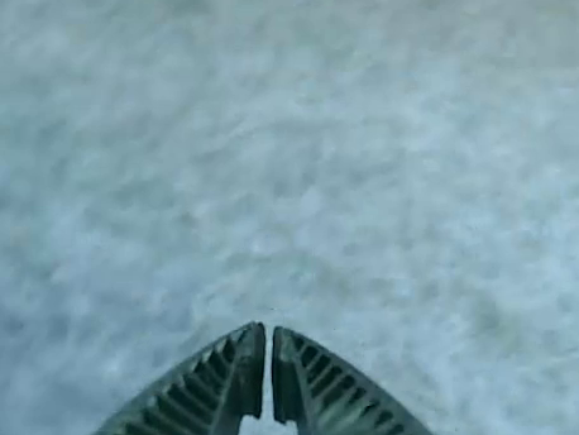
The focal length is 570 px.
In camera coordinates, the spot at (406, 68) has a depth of 23.2 cm.
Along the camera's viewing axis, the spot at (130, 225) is 17.5 cm out.
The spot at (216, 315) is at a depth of 17.0 cm.
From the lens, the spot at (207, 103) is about 20.1 cm away.
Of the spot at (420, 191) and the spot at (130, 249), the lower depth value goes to the spot at (130, 249).
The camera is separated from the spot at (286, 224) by 18.8 cm.
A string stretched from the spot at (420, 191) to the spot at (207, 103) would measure 8.2 cm.
